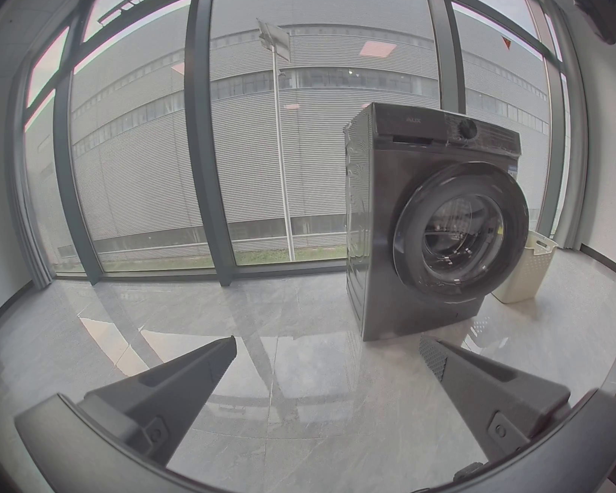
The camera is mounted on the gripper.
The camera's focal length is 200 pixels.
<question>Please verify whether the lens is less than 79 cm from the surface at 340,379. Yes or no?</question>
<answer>Yes</answer>
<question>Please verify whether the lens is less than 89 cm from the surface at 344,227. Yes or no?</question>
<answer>No</answer>
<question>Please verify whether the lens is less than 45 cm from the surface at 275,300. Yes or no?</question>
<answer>No</answer>
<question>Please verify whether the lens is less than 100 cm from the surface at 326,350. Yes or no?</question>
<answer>Yes</answer>
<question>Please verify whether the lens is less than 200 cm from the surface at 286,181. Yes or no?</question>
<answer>Yes</answer>
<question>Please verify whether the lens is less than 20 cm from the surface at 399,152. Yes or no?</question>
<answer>No</answer>
